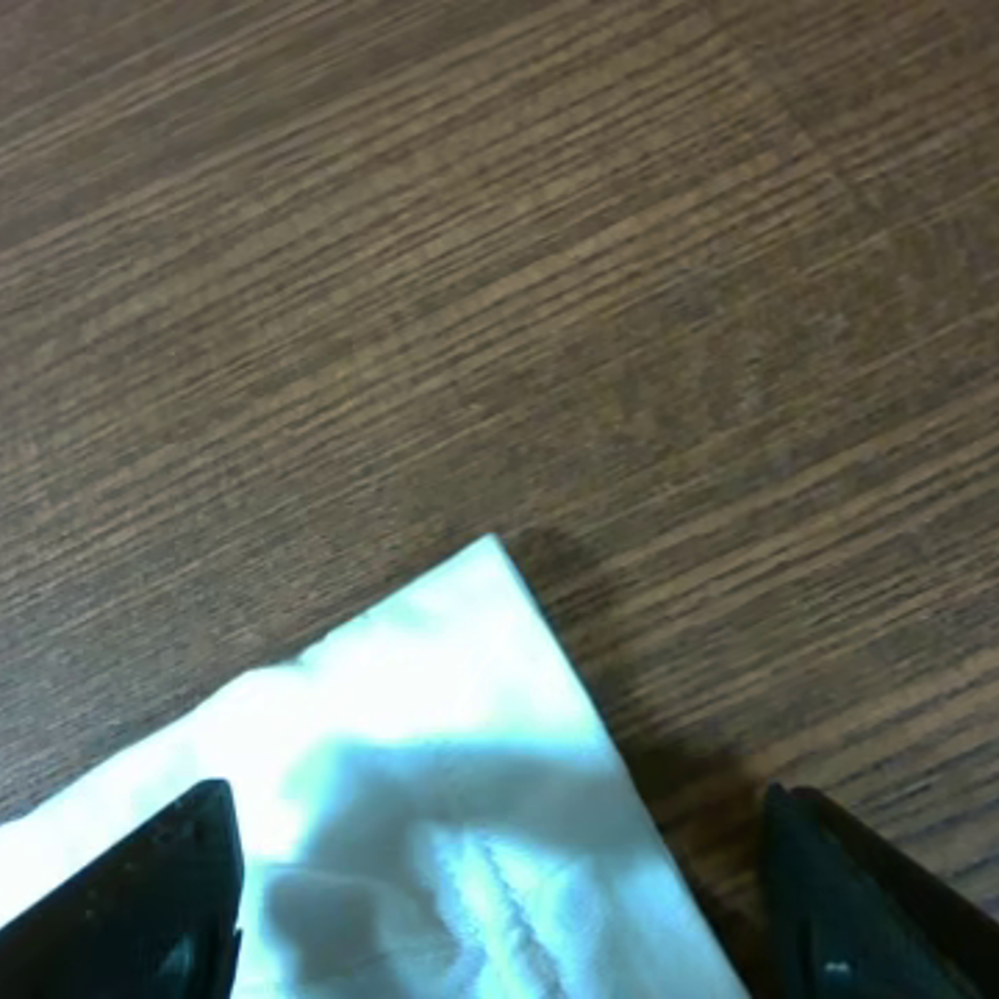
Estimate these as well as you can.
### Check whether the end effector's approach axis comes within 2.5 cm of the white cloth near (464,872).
Yep

